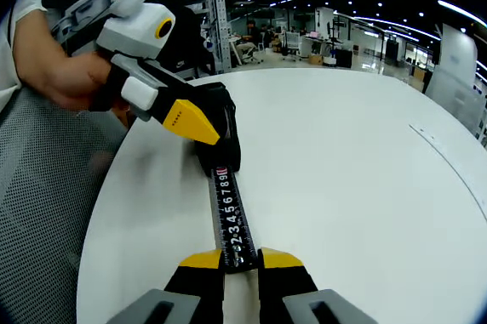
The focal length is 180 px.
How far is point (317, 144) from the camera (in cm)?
22.2
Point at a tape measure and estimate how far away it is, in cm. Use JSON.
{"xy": [233, 238], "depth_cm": 12.3}
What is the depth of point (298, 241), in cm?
13.1
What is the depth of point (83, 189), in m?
0.19
